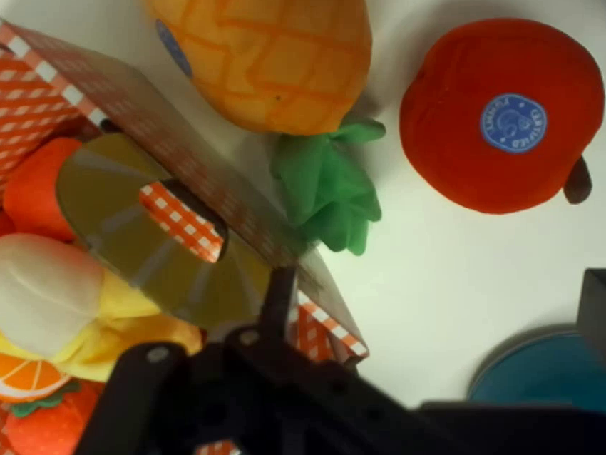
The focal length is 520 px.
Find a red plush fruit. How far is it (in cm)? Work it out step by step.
Position in the image: (502, 116)
Opposite edges: (459, 203), (547, 25)
Size in pixels = sqrt((547 - 459)^2 + (203 - 25)^2) = 199 px
Real size ≈ 7.5 cm
Depth = focal length * real size / size in pixels = 520 * 7.5 / 199 = 19.6 cm
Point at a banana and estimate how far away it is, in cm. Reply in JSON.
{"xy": [37, 295], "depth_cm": 23.3}
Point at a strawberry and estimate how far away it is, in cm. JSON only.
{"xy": [51, 424], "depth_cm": 30.5}
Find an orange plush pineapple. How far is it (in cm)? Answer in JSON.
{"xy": [268, 39], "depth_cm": 18.1}
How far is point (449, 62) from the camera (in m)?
0.199
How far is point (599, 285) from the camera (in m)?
0.146
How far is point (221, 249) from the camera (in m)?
0.189
